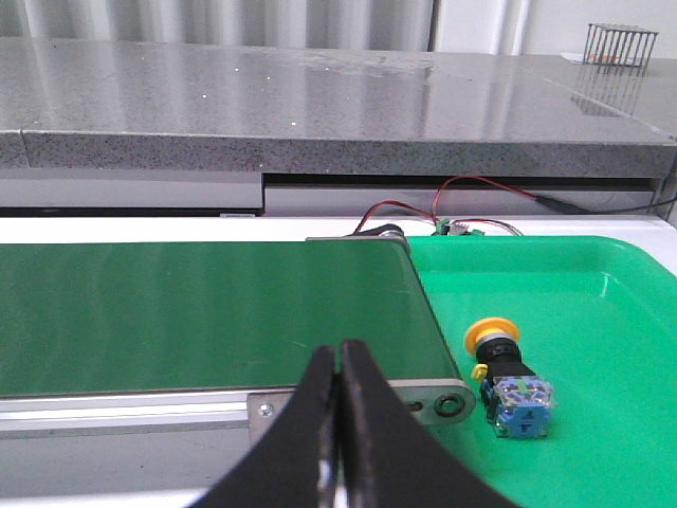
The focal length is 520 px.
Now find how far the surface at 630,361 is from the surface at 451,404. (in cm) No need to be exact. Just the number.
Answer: 20
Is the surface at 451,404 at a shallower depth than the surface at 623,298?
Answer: Yep
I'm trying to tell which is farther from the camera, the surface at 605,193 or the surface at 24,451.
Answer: surface at 605,193
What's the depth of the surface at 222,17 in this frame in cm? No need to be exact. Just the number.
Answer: 103
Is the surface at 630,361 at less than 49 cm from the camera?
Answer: Yep
